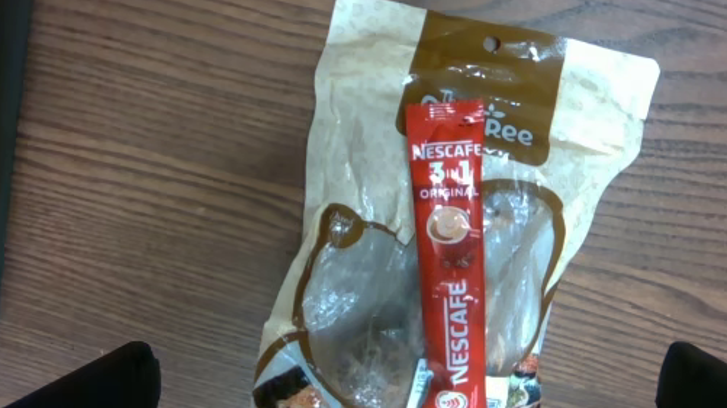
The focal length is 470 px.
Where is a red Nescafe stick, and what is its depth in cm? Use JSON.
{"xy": [443, 124], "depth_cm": 20.1}
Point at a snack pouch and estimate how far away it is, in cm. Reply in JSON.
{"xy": [565, 90], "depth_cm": 21.7}
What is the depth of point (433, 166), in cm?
20.1
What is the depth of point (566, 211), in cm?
22.3
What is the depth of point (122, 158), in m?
0.243
